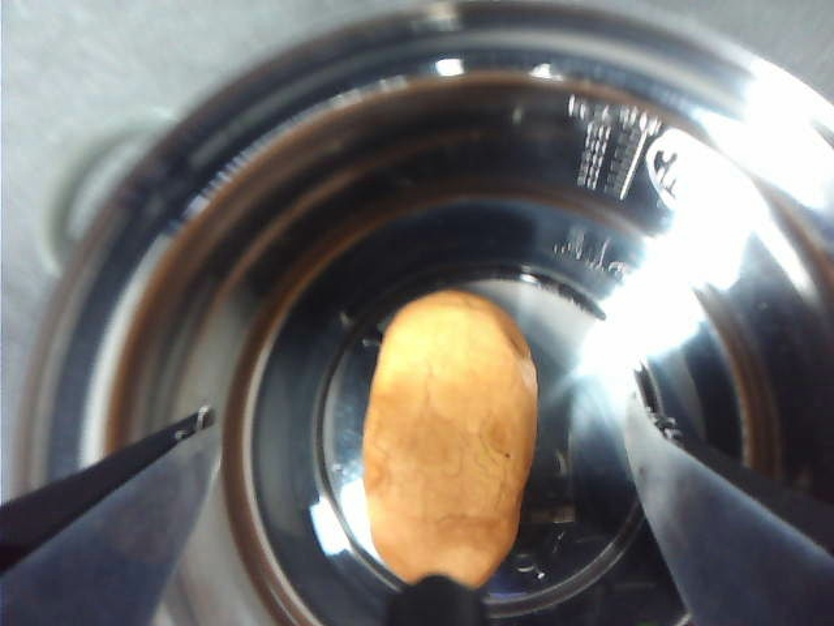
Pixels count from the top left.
Q1. Which direction and how far sideways to align the fingertips with the potato?
A1. Maybe 0.6 cm right.

Q2. Estimate how much forward motion is left before the fingertips draw level with the potato.
A2. 2.6 cm in the pointing direction.

